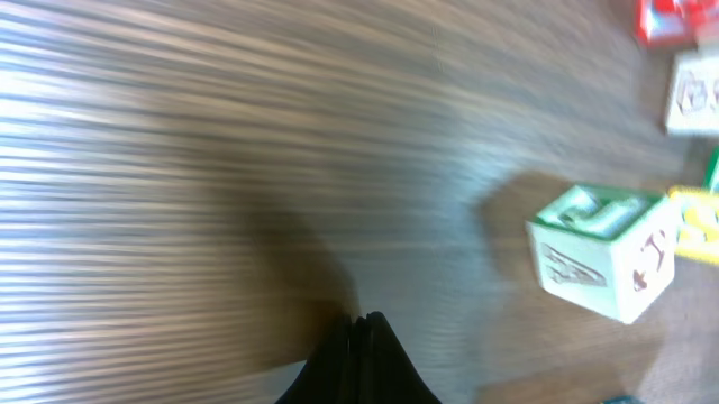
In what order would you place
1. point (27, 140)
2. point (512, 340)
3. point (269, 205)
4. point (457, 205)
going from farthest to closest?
1. point (512, 340)
2. point (457, 205)
3. point (269, 205)
4. point (27, 140)

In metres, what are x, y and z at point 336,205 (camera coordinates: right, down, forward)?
(-0.006, 0.001, 0.091)

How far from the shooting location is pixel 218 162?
7.6cm

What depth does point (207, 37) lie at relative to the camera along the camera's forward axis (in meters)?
0.071

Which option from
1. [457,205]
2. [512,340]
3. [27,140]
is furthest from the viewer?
[512,340]

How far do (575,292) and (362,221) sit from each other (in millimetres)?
82

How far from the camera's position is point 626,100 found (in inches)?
5.55

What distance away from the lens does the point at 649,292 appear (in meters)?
0.114

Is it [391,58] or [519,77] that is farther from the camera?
[519,77]

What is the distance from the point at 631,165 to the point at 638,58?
4.2 cm

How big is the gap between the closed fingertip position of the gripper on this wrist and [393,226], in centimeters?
2.9

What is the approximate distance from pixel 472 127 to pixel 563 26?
0.160 feet

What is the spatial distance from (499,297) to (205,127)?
10.8cm

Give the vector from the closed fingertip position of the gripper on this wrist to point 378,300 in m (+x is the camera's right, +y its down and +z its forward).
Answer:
(0.006, -0.006, 0.007)

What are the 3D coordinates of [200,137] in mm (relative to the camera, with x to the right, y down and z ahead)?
(-32, -13, 73)

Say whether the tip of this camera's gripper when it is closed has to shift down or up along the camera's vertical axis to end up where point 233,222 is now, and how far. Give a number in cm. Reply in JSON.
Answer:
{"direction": "up", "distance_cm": 2.9}

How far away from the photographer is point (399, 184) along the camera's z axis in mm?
98

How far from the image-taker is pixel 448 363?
12.1 centimetres

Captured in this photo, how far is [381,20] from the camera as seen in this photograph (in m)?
0.087

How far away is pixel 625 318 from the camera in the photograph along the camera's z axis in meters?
0.111

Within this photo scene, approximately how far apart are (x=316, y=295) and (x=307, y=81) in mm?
52

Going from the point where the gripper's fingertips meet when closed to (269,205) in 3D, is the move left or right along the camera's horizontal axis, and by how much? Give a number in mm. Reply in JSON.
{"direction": "left", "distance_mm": 20}

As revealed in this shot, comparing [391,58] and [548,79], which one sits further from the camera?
[548,79]

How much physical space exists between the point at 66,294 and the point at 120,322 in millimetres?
11

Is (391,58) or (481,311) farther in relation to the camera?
(481,311)

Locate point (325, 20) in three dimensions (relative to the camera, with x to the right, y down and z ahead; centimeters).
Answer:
(-0.8, -4.1, 8.1)

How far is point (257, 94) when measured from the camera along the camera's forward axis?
0.253 feet
